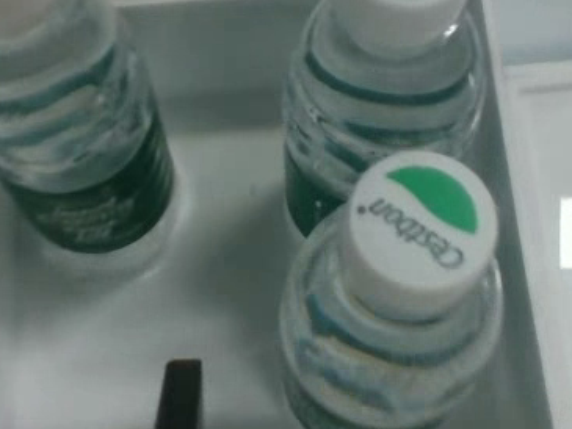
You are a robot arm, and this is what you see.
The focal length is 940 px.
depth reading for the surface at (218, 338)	39 centimetres.
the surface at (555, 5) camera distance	39 centimetres.
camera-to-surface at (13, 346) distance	38 centimetres.
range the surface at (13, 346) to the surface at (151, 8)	15 centimetres.
